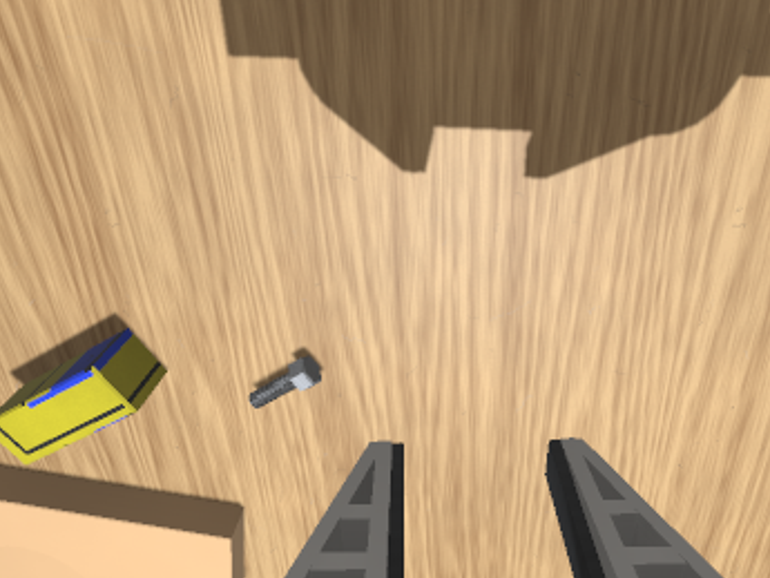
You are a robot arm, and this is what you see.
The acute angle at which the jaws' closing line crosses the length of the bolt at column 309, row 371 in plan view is 34°.
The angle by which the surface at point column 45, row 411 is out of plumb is 90°.
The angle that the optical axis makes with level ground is 60°.
